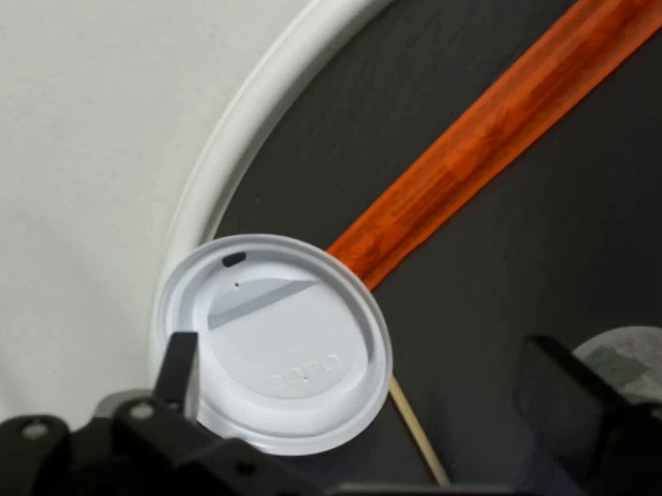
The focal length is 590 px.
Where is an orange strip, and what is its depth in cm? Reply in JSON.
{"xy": [471, 149], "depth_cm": 21.5}
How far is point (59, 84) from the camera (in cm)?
23.5
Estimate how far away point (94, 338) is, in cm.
27.8
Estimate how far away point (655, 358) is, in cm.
21.6
